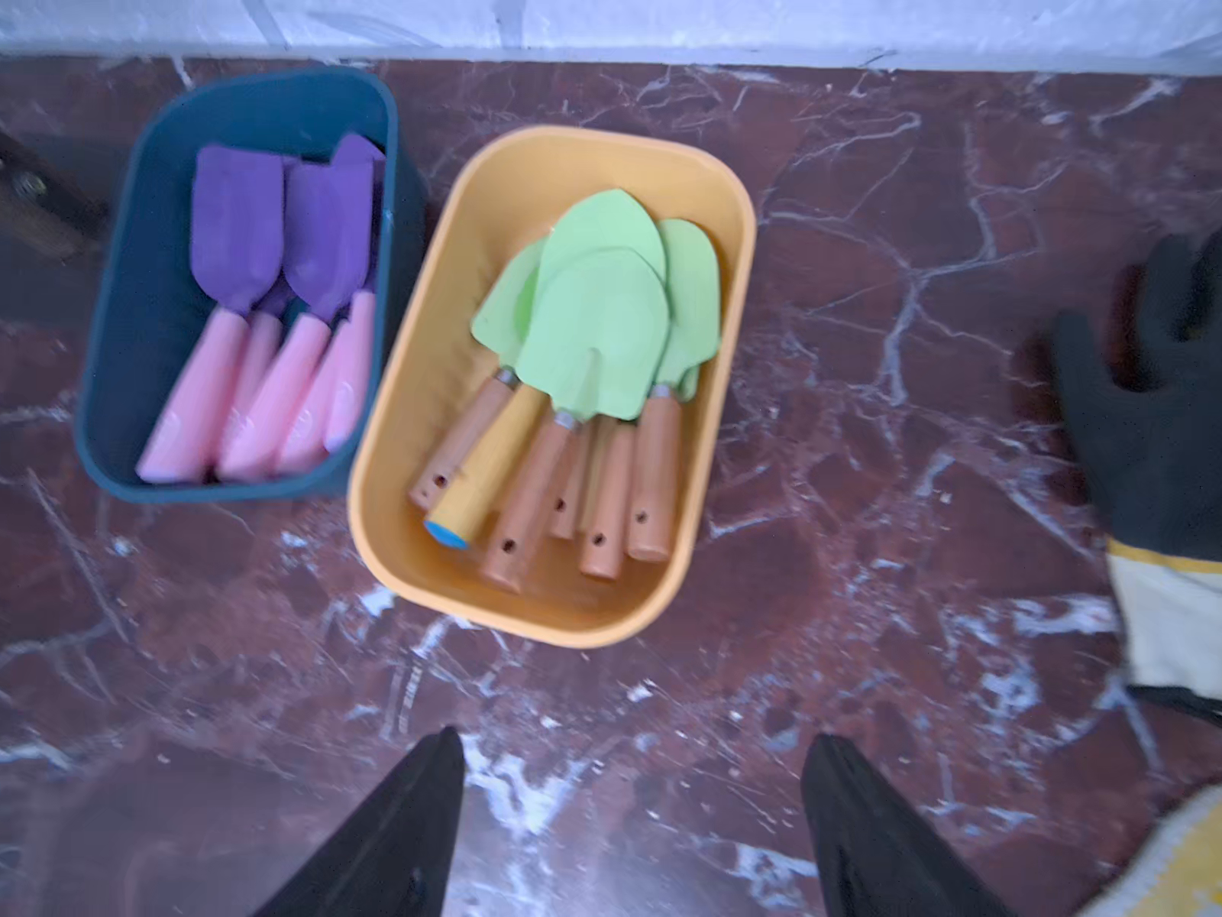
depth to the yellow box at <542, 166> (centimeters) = 30.3
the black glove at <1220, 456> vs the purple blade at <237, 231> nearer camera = black glove
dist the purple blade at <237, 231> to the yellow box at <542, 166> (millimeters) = 208
